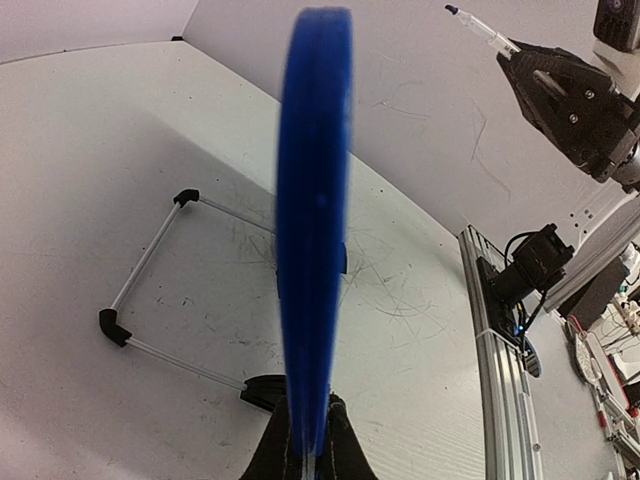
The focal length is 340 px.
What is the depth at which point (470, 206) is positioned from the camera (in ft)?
2.087

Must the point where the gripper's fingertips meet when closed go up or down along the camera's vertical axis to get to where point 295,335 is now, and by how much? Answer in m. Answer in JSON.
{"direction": "up", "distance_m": 0.038}

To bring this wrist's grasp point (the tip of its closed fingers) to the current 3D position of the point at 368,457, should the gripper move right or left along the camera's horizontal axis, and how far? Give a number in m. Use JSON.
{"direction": "right", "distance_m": 0.042}

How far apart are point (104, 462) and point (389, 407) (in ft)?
0.718

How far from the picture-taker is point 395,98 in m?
0.583

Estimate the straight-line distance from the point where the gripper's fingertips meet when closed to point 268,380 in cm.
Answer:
12.7

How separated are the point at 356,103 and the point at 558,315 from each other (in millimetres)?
746

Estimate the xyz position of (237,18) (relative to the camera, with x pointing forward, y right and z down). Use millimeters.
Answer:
(582, -150, -434)

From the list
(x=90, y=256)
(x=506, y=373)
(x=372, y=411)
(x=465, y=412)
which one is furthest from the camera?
(x=506, y=373)

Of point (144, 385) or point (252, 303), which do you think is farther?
point (252, 303)

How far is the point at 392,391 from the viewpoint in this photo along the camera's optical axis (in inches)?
10.72

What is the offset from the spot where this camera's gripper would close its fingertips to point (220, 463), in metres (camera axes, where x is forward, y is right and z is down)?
(0.067, -0.053, 0.080)

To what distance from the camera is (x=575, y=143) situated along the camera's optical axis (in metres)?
0.174

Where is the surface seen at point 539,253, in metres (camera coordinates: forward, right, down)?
(0.434, 0.343, 0.030)

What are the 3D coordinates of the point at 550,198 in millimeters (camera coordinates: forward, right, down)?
(577, 488, -72)

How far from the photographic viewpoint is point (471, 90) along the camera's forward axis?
533 millimetres

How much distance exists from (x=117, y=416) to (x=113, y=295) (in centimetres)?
8.1

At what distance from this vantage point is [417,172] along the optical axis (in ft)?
2.086

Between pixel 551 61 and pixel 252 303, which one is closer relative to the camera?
pixel 551 61

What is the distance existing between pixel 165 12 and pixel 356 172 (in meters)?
0.481

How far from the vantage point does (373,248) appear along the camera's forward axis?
42.3 cm

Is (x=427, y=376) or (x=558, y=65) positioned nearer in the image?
(x=558, y=65)

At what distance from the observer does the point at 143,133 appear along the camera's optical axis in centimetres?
32.6

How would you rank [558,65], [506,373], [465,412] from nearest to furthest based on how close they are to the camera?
[558,65] → [465,412] → [506,373]

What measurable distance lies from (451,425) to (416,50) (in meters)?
0.576

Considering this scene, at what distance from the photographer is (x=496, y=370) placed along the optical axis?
14.42 inches

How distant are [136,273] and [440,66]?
57.5cm
